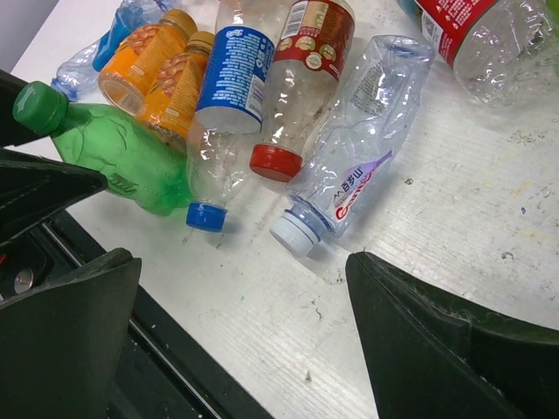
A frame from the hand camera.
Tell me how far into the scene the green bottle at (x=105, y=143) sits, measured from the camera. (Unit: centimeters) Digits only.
26.6

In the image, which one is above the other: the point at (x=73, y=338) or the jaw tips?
the jaw tips

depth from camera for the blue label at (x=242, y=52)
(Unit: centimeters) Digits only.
31.2

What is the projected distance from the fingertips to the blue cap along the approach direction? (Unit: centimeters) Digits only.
10.8

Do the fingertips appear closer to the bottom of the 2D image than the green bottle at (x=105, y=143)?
yes

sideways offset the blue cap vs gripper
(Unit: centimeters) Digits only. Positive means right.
-3.0

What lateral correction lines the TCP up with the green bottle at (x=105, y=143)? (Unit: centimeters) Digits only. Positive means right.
-9.7

